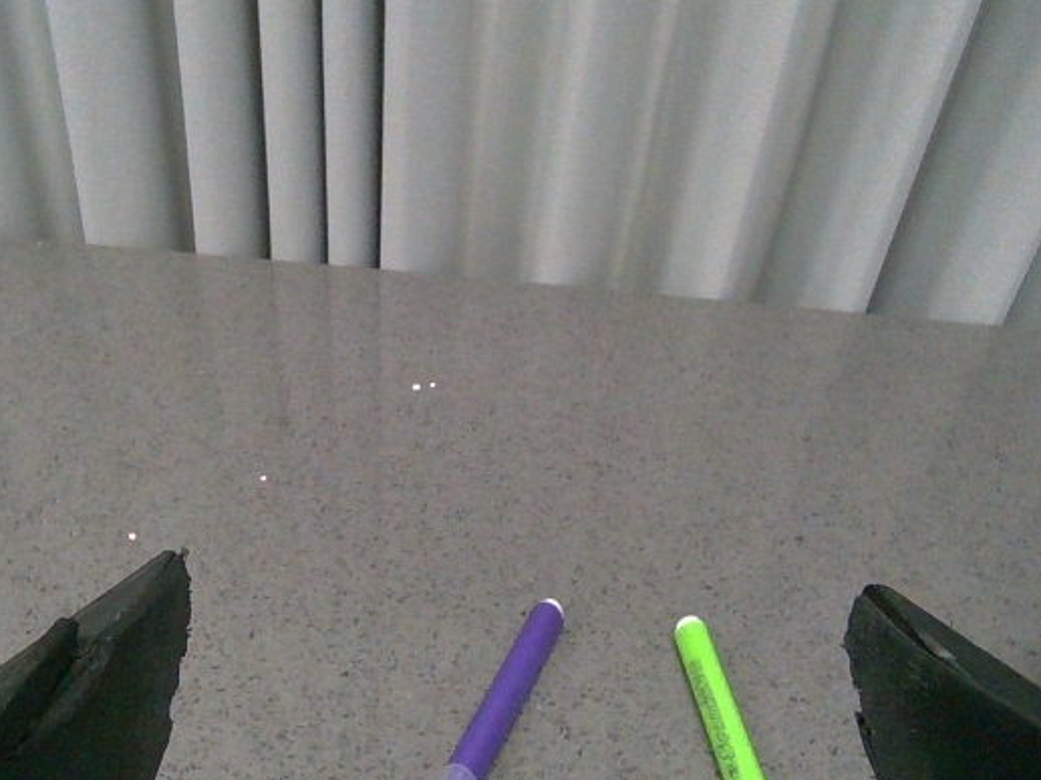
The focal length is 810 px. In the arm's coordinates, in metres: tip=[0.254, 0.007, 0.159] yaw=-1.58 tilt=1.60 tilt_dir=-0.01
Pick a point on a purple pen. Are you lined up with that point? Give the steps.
Purple pen: at (494, 726)
Where the gripper would land, going straight down: below the image
Error right in the image ≈ 0.018 m
Error up in the image ≈ 0.144 m
Image right, in the arm's axes = (cos(yaw), sin(yaw)) = (cos(-1.58), sin(-1.58)) = (-0.009, -1.000)
Image up, in the arm's axes = (-sin(yaw), cos(yaw)) = (1.000, -0.009)
Move = error right × image right + error up × image up = 0.018 × (-0.009, -1.000) + 0.144 × (1.000, -0.009) = (0.144, -0.019) m
New position = tip + move = (0.254, 0.007) + (0.144, -0.019) = (0.398, -0.012) m
Distance to move = √(0.144² + (-0.019)²) = 0.145 m
Lined up (within 0.02 m)? 0.145 ≥ 0.02, so no
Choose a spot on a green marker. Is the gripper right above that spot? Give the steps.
Green marker: at (727, 734)
Where the gripper would land, going straight down: below the image
Error right in the image ≈ 0.113 m
Error up in the image ≈ 0.145 m
Image right, in the arm's axes = (cos(yaw), sin(yaw)) = (cos(-1.58), sin(-1.58)) = (-0.009, -1.000)
Image up, in the arm's axes = (-sin(yaw), cos(yaw)) = (1.000, -0.009)
Move = error right × image right + error up × image up = 0.113 × (-0.009, -1.000) + 0.145 × (1.000, -0.009) = (0.144, -0.114) m
New position = tip + move = (0.254, 0.007) + (0.144, -0.114) = (0.398, -0.107) m
Distance to move = √(0.144² + (-0.114)²) = 0.184 m
Lined up (within 0.02 m)? 0.184 ≥ 0.02, so no
